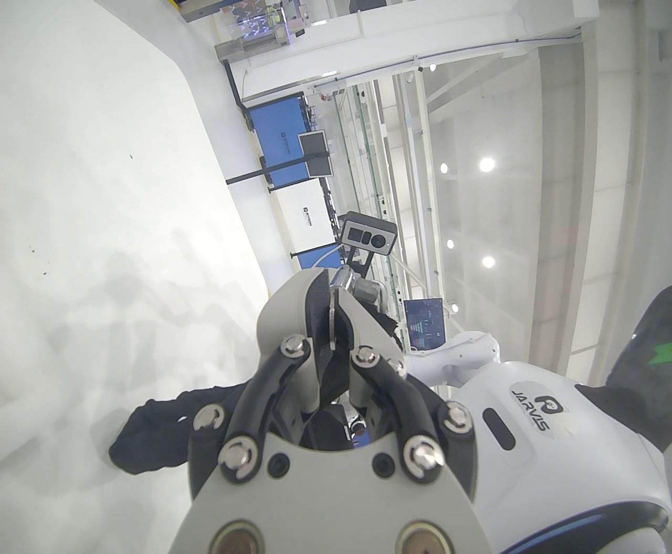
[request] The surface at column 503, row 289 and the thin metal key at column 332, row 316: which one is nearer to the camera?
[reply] thin metal key at column 332, row 316
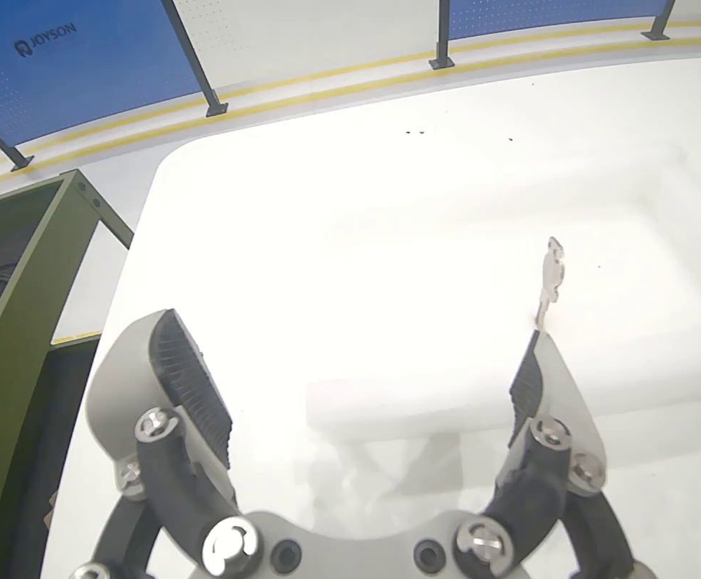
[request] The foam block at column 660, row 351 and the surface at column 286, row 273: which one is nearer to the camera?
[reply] foam block at column 660, row 351
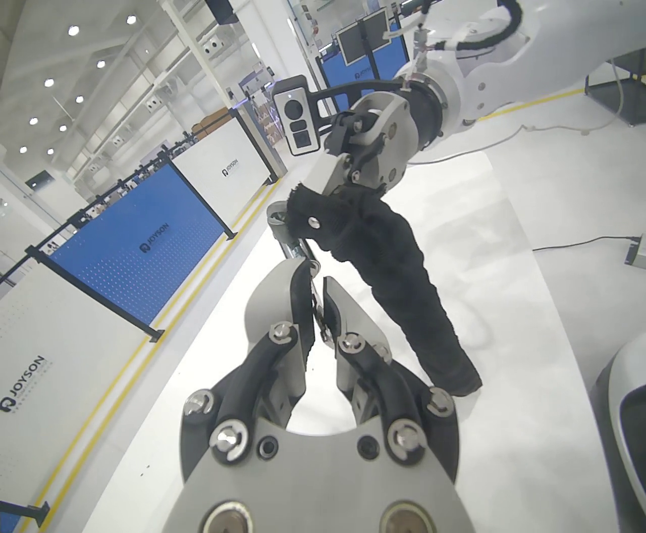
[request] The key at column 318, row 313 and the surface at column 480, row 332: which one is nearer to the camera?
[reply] key at column 318, row 313
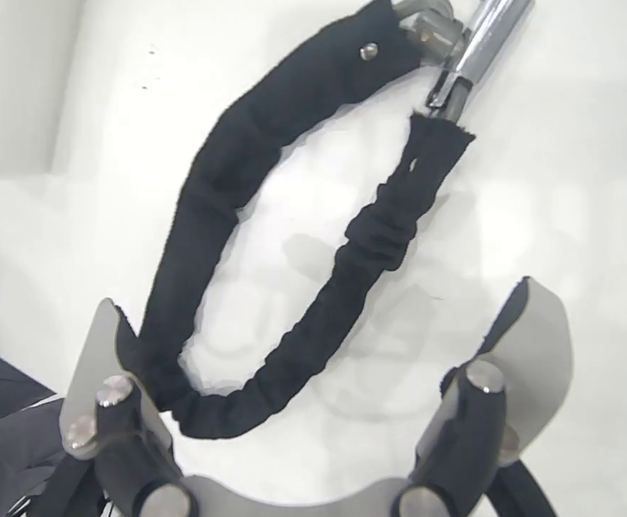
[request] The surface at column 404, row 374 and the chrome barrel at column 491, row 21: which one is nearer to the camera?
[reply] chrome barrel at column 491, row 21
